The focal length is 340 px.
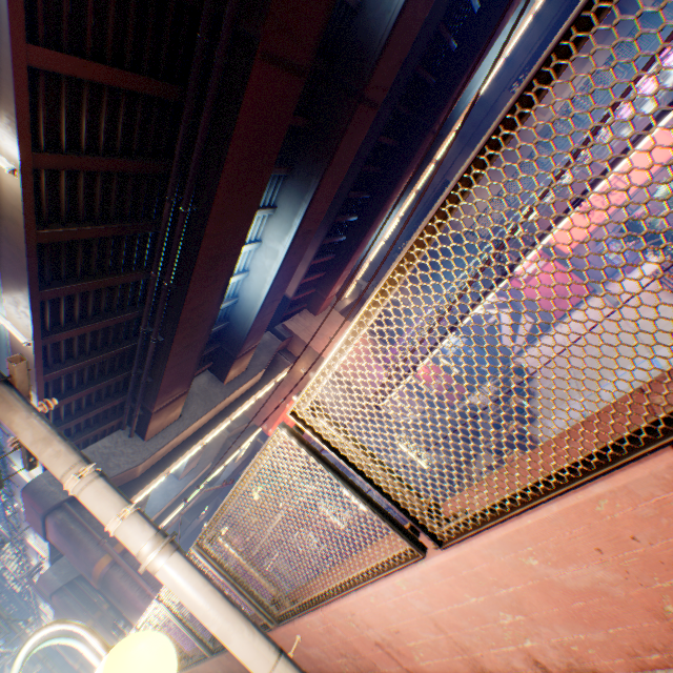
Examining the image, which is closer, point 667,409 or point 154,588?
point 667,409

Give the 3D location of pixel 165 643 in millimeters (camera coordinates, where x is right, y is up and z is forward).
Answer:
(-655, -1174, 1289)

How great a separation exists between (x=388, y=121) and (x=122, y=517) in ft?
68.7

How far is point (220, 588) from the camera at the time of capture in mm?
2383

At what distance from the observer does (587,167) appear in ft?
3.35

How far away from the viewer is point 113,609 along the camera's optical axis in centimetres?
2233

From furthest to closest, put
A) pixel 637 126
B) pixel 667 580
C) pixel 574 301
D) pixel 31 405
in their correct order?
pixel 574 301
pixel 637 126
pixel 31 405
pixel 667 580

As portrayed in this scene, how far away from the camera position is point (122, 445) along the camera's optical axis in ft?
51.7

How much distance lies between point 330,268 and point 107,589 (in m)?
22.5

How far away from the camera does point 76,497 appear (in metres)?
14.0

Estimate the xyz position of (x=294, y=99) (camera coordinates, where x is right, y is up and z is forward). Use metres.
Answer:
(-1.09, 6.20, 8.80)

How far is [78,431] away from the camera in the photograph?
14.5 meters

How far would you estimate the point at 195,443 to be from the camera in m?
18.9

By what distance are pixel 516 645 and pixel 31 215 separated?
391 inches

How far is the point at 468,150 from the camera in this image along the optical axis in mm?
37781

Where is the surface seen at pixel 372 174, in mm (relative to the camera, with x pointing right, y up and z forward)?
(2377, 10645, 22047)

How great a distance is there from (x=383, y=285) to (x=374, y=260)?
47.7m

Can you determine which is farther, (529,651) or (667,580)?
(529,651)

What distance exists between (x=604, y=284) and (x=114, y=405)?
26.8 meters

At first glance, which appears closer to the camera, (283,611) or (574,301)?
(283,611)

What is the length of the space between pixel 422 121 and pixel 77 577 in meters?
36.7

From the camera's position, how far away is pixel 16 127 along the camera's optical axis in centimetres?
589

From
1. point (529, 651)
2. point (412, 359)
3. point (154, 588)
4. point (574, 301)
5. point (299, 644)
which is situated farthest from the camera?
point (412, 359)
